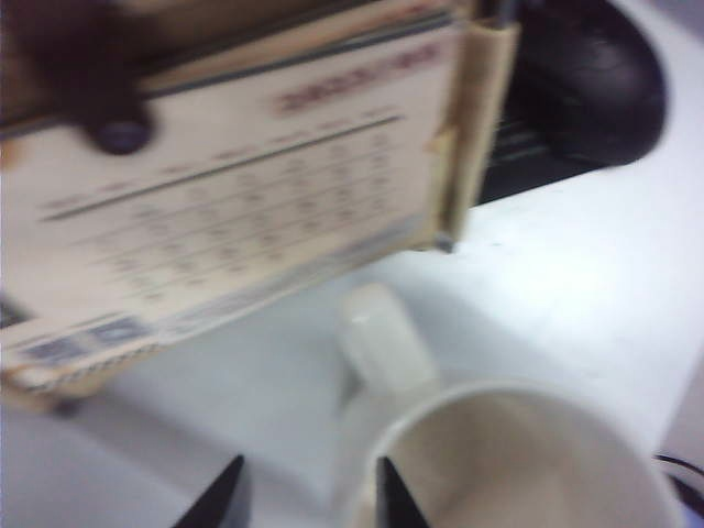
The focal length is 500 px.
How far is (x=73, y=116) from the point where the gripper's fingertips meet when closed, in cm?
8.2

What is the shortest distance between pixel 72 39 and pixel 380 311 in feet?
0.544

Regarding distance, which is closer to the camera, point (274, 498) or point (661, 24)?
point (274, 498)

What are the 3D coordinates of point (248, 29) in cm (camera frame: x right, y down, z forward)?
(-2.5, -5.2, 11.0)

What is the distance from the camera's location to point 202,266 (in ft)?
0.539

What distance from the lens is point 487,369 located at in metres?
0.238

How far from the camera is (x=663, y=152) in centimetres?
26.3

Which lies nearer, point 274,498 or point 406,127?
point 406,127

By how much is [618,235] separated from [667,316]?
0.152ft

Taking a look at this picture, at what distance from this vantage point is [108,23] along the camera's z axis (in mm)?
89

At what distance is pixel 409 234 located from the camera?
208mm

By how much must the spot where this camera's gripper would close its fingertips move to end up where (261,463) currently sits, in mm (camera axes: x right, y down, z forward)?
(-35, 50, 127)

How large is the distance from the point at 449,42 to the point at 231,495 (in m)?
0.111

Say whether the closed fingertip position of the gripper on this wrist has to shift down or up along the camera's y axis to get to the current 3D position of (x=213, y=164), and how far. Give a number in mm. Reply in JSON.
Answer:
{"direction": "up", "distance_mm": 64}

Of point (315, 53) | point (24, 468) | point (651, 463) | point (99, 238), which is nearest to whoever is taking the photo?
point (315, 53)

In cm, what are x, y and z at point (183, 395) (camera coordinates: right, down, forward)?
(-7.9, 5.8, 22.2)

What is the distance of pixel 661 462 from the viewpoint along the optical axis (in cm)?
24.0

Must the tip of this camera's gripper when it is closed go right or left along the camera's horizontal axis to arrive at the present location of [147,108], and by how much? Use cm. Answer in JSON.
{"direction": "left", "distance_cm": 3.6}

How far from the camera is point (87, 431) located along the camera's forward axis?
21.5 centimetres

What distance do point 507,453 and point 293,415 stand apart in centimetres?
9.9

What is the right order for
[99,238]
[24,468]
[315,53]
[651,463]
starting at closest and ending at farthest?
[315,53], [99,238], [24,468], [651,463]

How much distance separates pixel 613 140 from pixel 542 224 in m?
0.051

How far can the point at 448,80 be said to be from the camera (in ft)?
0.456

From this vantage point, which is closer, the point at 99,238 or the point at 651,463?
the point at 99,238

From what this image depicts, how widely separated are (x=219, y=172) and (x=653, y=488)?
24.1 cm

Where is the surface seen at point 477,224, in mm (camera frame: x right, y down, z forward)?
(58, -20, 247)

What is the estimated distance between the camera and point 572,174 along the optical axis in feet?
0.834
